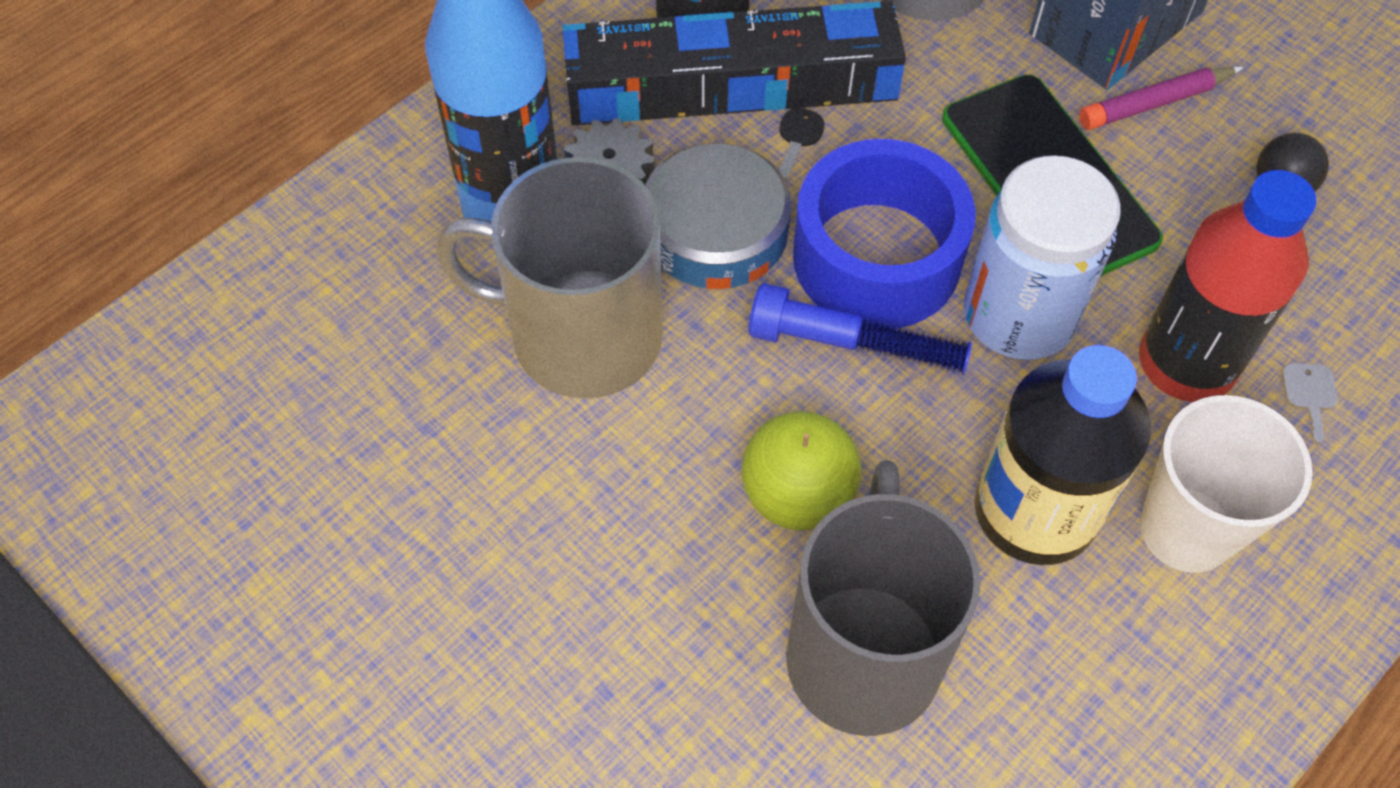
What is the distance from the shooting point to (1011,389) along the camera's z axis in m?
0.817

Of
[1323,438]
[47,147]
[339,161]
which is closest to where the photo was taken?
[1323,438]

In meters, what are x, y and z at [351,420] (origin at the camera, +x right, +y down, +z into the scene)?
(-0.190, 0.014, 0.804)

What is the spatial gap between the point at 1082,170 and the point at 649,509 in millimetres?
285

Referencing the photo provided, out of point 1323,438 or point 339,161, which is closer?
point 1323,438

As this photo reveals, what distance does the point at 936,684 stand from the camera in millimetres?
686

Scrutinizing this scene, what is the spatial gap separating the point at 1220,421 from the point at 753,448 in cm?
23.3

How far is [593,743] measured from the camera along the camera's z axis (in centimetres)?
71.8

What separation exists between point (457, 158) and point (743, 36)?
0.653ft

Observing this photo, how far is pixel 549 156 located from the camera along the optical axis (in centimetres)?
82.0

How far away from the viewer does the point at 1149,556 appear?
0.768 metres

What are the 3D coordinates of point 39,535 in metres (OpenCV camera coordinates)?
(-0.345, 0.074, 0.770)

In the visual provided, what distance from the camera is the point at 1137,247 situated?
2.801 ft

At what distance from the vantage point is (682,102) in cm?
89.6

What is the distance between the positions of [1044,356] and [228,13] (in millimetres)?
1629

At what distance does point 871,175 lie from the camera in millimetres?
852
